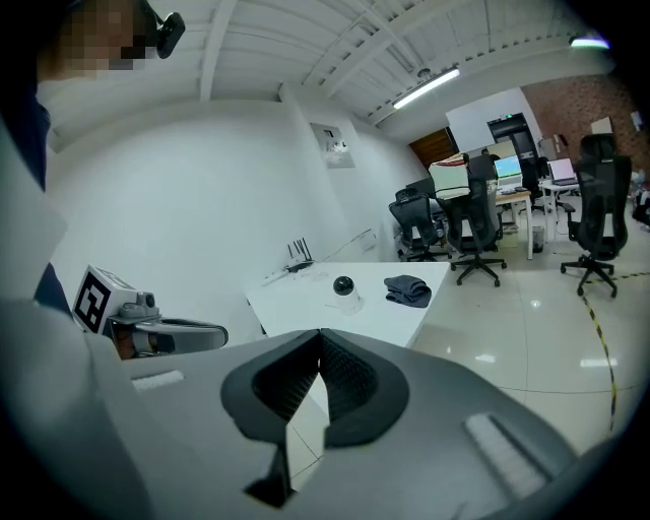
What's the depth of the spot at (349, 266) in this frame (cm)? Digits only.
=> 86.6
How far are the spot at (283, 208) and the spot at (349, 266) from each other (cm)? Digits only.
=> 88.2
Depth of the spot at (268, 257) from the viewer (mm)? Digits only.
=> 1275
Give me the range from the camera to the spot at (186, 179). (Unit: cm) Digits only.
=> 89.4
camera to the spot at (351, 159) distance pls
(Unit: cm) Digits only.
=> 167.6
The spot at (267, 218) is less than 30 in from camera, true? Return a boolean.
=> false
